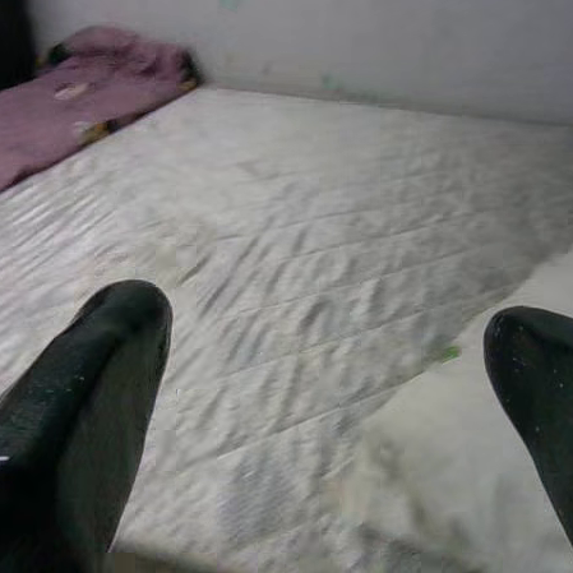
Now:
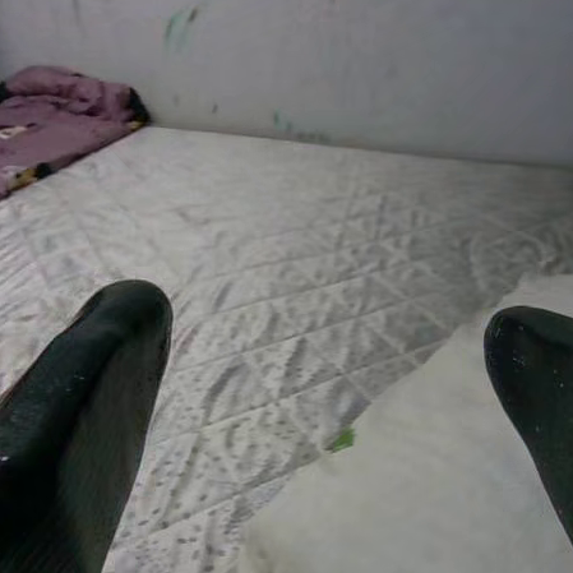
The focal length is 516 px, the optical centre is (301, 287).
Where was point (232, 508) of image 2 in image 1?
[339, 417]
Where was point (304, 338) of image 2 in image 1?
[382, 279]
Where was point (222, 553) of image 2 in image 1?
[336, 452]
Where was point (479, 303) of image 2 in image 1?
[544, 253]
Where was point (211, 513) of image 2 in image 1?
[320, 420]
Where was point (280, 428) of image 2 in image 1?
[371, 353]
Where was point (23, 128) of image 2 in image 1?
[85, 87]
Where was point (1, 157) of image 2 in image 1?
[70, 114]
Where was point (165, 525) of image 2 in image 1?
[280, 429]
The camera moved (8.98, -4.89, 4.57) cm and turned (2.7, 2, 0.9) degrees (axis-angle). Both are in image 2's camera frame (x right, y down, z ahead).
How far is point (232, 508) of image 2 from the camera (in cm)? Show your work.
Match in image 1: (339, 417)
Lens distortion: small
Without the rotation = (339, 417) rotated by (-2.7, -2, -0.9) degrees = (324, 442)
Disparity in x = 324 − 232 = 92 px
Pixels from centre = 324 − 301 = 23 px
Depth = (focal length × move right − pixels from centre × move ahead) / disparity = (516 × 8.98 − 23 × 4.57) / 92 = (4633.68 − 105.11) / 92 = 4528.57 / 92 = 49.2 cm
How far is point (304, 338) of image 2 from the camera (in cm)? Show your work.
Match in image 1: (382, 279)
Lens distortion: small
Without the rotation = (382, 279) rotated by (-2.7, -2, -0.9) degrees = (364, 302)
Disparity in x = 364 − 304 = 60 px
Pixels from centre = 364 − 301 = 63 px
Depth = (focal length × move right − pixels from centre × move ahead) / disparity = (516 × 8.98 − 63 × 4.57) / 60 = (4633.68 − 287.91) / 60 = 4345.77 / 60 = 72.4 cm
